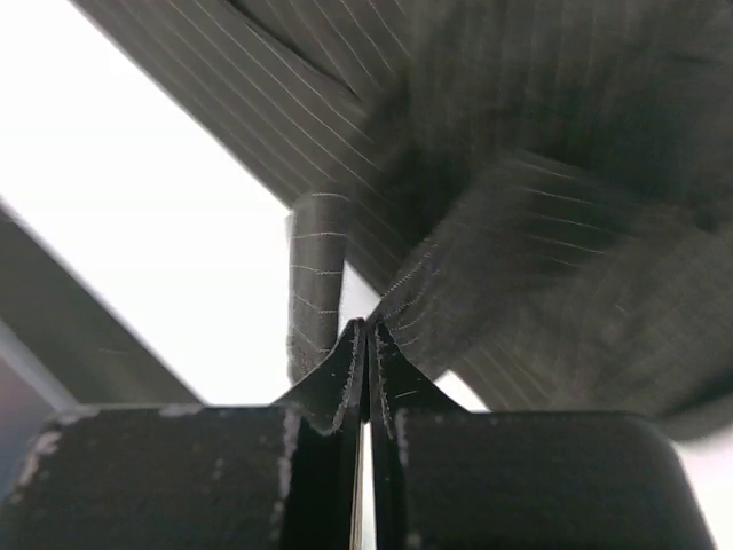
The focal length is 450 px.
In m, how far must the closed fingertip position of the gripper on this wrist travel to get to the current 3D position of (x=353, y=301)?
0.155

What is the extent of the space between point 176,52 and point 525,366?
30.7cm

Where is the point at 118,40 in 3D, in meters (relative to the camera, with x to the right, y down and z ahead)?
(-0.178, -0.167, 0.316)

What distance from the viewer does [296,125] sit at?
0.280 metres

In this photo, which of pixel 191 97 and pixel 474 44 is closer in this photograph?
pixel 474 44

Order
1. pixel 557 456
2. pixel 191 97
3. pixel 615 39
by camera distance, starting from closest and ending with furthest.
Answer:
pixel 557 456, pixel 615 39, pixel 191 97

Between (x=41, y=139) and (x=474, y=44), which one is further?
(x=41, y=139)

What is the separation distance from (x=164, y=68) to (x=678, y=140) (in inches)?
12.41

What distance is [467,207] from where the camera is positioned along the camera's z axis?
0.248 metres

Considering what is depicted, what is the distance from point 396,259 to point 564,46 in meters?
0.146

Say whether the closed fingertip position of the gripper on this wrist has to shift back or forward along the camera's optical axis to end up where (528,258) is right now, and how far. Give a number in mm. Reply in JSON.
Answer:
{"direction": "forward", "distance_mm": 102}

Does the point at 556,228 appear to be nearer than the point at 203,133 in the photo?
Yes

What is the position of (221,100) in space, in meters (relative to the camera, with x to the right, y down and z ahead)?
(-0.097, -0.115, 0.295)

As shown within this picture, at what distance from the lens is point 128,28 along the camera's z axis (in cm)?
31.0

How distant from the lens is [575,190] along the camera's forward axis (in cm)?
23.4

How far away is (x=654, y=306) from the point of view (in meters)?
0.231

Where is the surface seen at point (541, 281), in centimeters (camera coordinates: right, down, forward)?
(9.9, 0.4, 25.6)

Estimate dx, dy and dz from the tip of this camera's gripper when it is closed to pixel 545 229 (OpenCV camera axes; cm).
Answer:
(9.8, -4.2, 9.3)

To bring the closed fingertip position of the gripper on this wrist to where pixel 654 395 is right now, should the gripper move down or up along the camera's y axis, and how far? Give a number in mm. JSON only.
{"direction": "down", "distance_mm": 50}

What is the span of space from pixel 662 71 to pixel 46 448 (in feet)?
0.862

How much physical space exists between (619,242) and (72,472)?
25.6 centimetres

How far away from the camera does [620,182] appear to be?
22.9cm

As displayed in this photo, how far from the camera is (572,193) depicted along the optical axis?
235mm

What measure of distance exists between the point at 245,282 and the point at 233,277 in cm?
1.1

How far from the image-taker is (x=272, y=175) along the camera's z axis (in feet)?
0.974

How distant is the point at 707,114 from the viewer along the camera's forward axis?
204mm

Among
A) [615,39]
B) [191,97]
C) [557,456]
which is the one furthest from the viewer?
[191,97]
